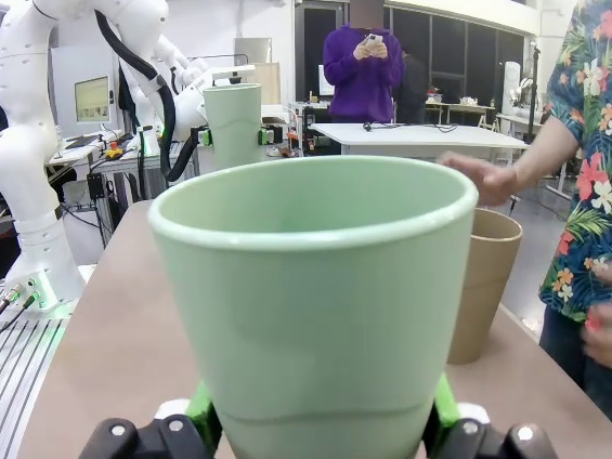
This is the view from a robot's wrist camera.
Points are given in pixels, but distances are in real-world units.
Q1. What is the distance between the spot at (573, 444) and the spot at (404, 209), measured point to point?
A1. 35.5 centimetres

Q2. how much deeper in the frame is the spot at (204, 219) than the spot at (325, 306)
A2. 4.5 centimetres

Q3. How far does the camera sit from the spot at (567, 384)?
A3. 34.7 centimetres

